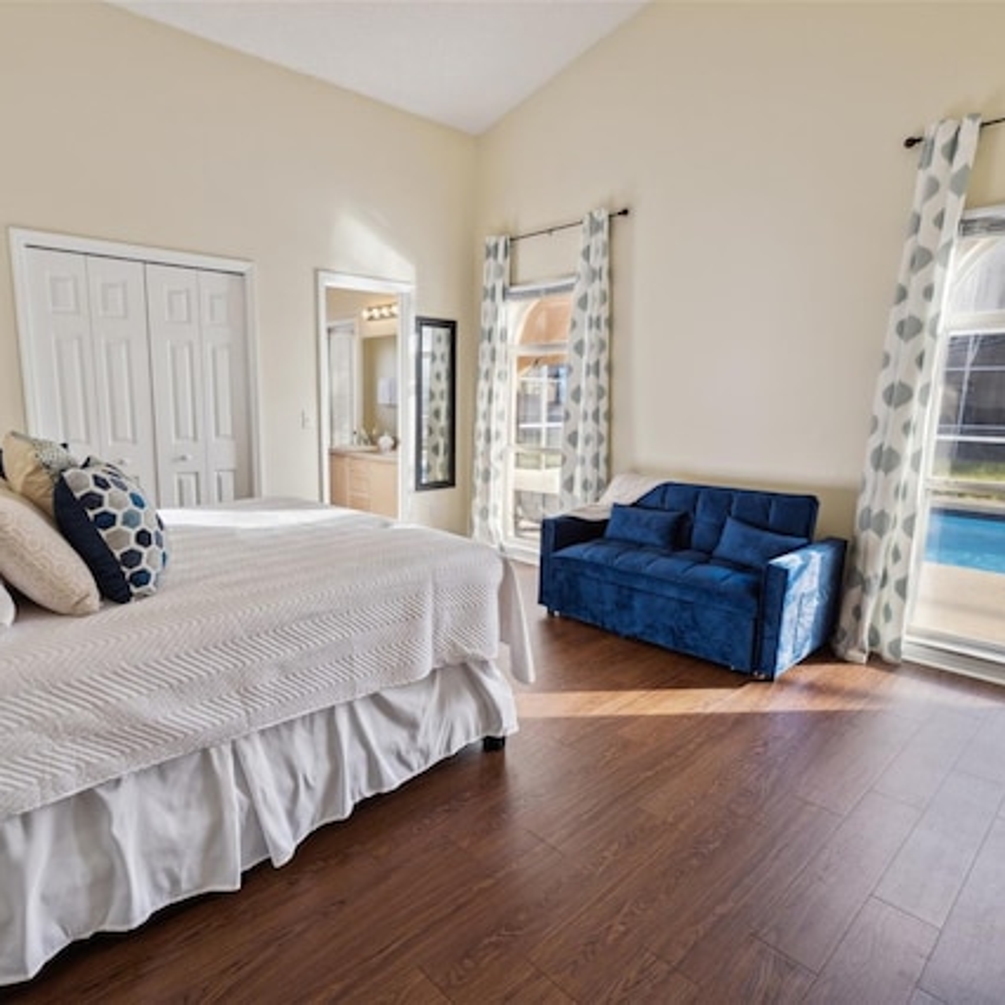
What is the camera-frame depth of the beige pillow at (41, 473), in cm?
196.6
